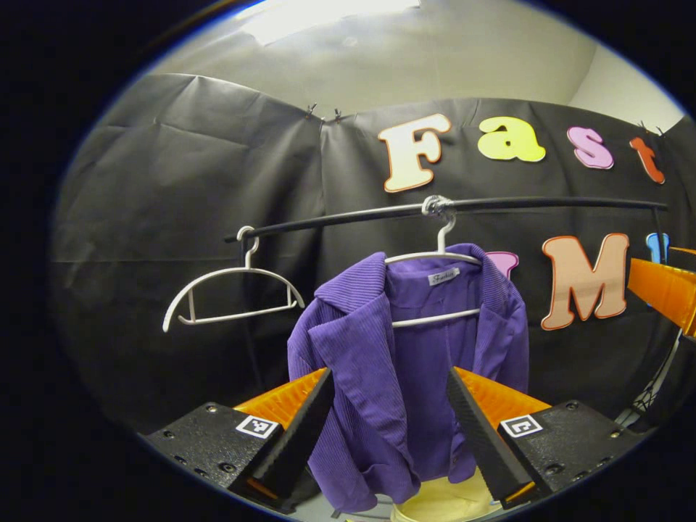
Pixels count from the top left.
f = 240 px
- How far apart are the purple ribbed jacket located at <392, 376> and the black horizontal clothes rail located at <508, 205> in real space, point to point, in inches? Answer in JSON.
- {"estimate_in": 10.9}
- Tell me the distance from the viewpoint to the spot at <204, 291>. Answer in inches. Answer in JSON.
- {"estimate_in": 17.9}
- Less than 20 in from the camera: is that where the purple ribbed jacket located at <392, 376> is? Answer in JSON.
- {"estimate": true}
